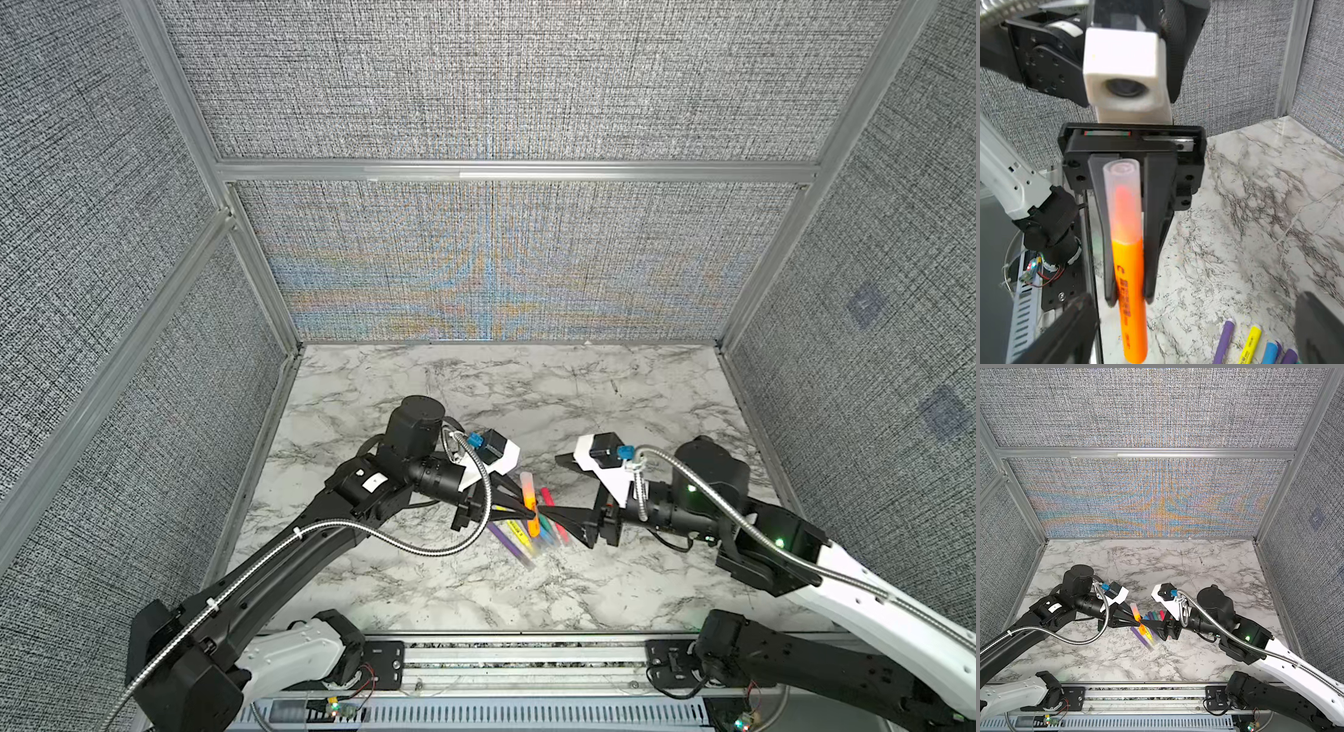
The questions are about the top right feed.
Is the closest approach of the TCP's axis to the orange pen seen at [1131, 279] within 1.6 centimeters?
No
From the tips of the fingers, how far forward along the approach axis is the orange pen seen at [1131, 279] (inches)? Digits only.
1.1
